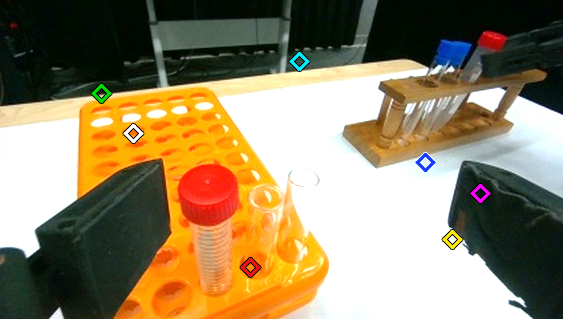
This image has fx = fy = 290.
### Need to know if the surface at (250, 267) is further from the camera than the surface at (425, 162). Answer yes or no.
No

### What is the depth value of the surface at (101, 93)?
162.7cm

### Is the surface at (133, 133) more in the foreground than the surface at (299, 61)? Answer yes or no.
Yes

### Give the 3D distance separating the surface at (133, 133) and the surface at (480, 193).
25.1cm

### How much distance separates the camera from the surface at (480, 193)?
7.3cm

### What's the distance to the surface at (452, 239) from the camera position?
24.4cm

